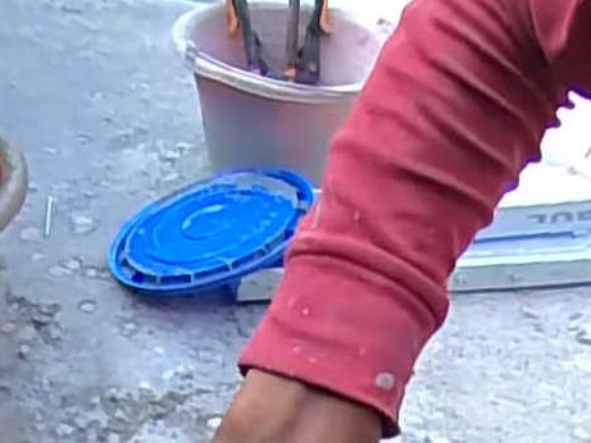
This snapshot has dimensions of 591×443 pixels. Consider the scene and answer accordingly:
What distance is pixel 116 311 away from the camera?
84.2 cm

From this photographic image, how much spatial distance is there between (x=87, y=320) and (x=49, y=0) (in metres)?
0.830

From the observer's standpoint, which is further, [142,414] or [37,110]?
[37,110]

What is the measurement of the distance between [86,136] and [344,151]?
80.6 centimetres

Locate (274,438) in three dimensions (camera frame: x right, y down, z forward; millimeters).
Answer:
(-7, 75, 321)

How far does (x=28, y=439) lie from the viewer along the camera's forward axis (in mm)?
703

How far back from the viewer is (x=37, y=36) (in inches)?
51.88

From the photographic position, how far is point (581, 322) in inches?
35.80

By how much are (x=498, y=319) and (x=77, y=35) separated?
78.7cm

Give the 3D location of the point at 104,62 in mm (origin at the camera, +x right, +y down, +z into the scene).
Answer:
(-273, -228, 1310)

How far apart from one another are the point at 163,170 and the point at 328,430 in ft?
2.553

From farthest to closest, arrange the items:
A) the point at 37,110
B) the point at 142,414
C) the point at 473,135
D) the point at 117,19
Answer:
the point at 117,19 → the point at 37,110 → the point at 142,414 → the point at 473,135

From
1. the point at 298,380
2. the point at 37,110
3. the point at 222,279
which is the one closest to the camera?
the point at 298,380

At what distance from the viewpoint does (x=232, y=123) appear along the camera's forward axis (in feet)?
3.235

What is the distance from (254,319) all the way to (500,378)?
8.82 inches

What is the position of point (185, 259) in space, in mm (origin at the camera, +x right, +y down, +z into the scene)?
(-101, 35, 847)

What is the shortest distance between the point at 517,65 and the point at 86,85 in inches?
37.70

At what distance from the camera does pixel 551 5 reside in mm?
347

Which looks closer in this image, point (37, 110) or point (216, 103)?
point (216, 103)

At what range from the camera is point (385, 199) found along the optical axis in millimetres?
353

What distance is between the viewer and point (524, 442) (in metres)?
0.767

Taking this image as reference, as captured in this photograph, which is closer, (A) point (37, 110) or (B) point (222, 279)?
(B) point (222, 279)

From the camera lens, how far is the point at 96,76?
125.9cm
